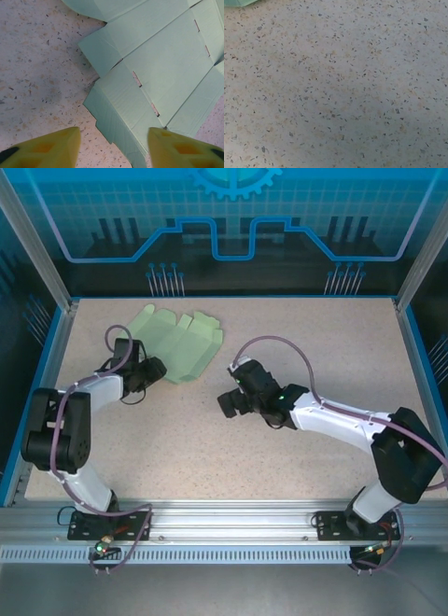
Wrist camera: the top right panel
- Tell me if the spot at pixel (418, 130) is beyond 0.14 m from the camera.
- Yep.
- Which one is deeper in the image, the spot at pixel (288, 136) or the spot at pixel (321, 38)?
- The spot at pixel (321, 38).
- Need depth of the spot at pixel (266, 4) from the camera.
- About 0.246 m.
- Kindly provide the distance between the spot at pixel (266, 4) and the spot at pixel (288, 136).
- About 0.138 m.
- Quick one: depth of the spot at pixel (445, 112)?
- About 0.232 m.
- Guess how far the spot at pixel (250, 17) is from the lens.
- About 0.238 m.
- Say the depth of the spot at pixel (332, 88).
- About 0.225 m.
